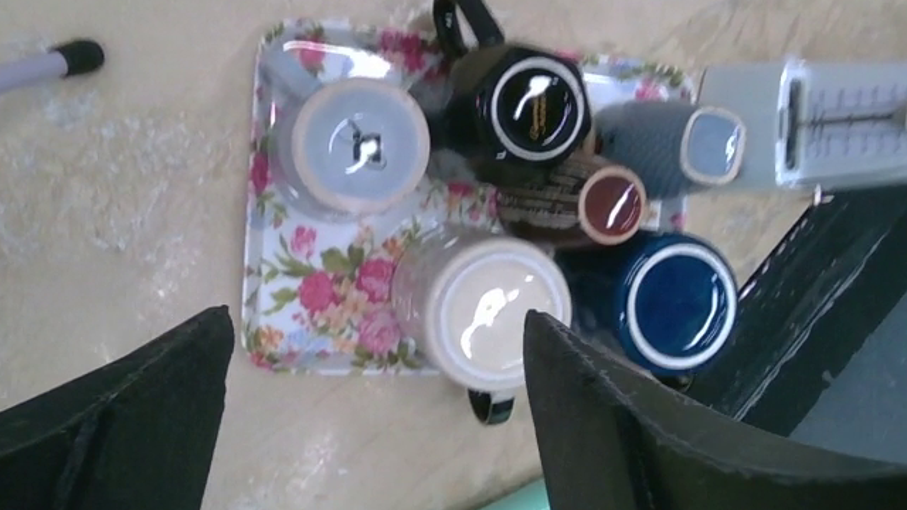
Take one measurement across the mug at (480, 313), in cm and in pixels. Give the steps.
Physical span ≈ 8.4 cm
Edge pixels: (428, 359), (548, 255)
Span in the image = √((548 − 428)² + (359 − 255)²) = 159 px
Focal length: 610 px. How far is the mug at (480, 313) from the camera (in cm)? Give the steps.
Depth = focal length × physical span / span in the image = 610 × 8.4 / 159 = 32.2 cm
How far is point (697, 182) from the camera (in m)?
0.345
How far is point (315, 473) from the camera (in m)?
0.395
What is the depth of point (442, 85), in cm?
32.4
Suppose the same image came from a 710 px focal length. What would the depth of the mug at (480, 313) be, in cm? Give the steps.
Depth = focal length × physical span / span in the image = 710 × 8.4 / 159 = 37.5 cm
